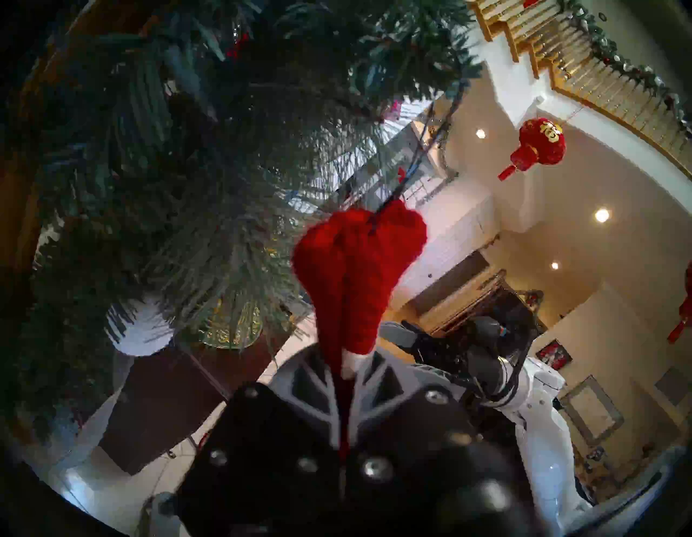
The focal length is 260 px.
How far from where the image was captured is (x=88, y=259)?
12.3cm

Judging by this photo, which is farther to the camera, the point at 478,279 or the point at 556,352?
the point at 478,279

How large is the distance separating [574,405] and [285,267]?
3994mm

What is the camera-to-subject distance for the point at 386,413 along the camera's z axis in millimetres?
70

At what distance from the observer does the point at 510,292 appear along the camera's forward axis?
4.647 meters

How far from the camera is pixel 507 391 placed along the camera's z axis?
0.306 meters

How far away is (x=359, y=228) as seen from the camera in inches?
3.33

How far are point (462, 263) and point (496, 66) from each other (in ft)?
12.080

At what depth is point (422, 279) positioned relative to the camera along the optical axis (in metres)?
4.547

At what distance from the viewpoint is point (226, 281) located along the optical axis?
15.8 cm

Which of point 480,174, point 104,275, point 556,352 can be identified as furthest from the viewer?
point 480,174

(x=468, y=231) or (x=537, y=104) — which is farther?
(x=468, y=231)

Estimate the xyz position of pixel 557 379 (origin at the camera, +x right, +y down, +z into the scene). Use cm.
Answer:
(32.8, 16.9, 35.4)

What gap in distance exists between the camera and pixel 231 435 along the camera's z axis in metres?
0.063

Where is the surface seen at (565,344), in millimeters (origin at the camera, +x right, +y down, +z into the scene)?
(2739, 922, 2873)

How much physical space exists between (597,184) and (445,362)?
9.374ft

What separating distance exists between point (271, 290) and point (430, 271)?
4.573 meters

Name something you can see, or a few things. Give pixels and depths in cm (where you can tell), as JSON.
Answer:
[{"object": "needles", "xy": [186, 210]}, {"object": "mitten", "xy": [355, 270], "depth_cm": 8.3}]
